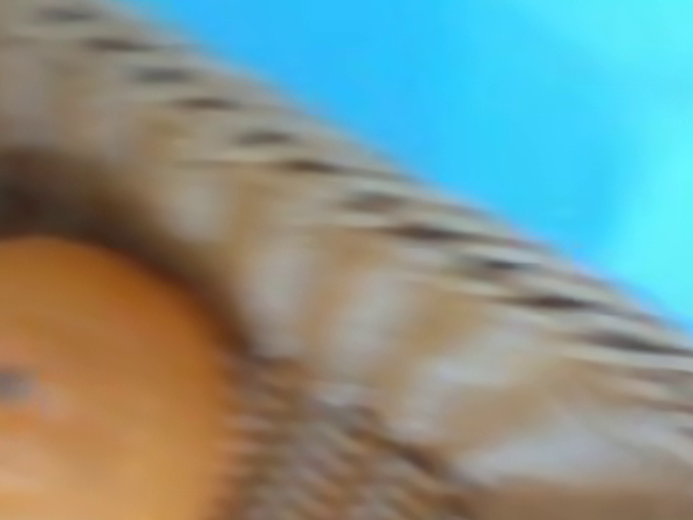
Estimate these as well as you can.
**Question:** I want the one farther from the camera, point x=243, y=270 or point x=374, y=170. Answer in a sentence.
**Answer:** Of the pair point x=243, y=270 and point x=374, y=170, the one farther out is point x=243, y=270.

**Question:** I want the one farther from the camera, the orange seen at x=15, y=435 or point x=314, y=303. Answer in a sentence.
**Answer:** Of the pair the orange seen at x=15, y=435 and point x=314, y=303, the one farther out is point x=314, y=303.

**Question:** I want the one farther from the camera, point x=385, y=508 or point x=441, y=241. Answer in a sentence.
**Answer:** Of the pair point x=385, y=508 and point x=441, y=241, the one farther out is point x=385, y=508.

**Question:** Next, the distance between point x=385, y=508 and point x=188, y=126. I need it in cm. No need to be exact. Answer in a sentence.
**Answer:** Measured in 3D, the distance from point x=385, y=508 to point x=188, y=126 is 12 cm.

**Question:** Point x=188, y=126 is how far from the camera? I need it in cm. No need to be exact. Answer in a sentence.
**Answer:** Looking through the camera, point x=188, y=126 is about 25 cm away.

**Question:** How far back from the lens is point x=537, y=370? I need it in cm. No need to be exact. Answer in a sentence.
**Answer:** Point x=537, y=370 lies at roughly 26 cm from the camera.

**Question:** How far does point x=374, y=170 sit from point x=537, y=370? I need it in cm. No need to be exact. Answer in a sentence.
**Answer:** The direct distance between point x=537, y=370 and point x=374, y=170 works out to 6 cm.

